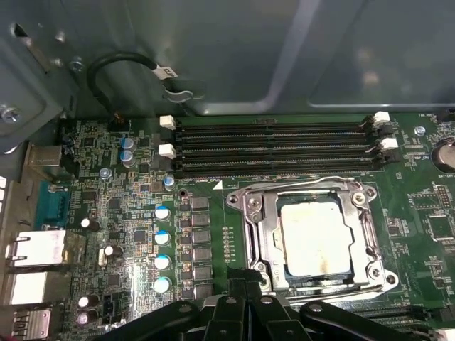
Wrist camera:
- width of the cpu seen at (314, 238): 44 millimetres.
- depth of the green motherboard seen at (114, 214): 176 millimetres.
